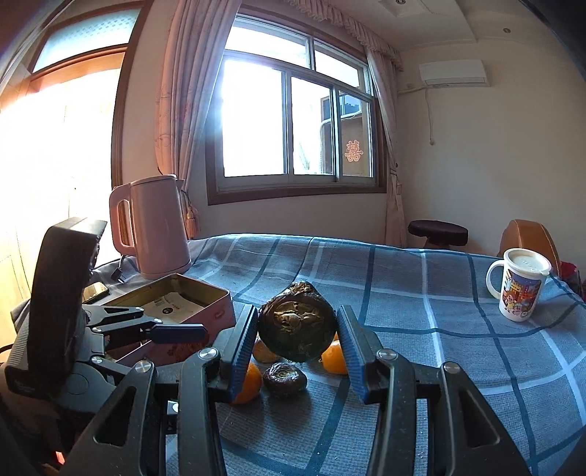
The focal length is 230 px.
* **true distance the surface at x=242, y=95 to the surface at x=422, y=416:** 1.7 metres
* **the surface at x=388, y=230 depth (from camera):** 2.3 metres
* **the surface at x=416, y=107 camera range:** 1.9 metres
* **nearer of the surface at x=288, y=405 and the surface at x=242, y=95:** the surface at x=288, y=405
